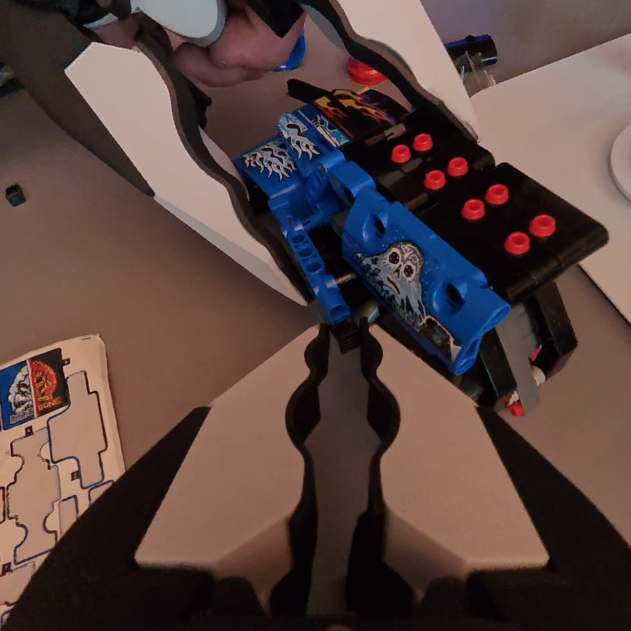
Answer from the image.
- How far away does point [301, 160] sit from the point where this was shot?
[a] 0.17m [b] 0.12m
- a
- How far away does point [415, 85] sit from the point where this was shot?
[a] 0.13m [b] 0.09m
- a
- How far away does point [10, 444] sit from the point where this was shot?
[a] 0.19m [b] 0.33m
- a
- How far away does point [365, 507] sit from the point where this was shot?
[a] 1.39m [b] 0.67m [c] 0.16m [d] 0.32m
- c
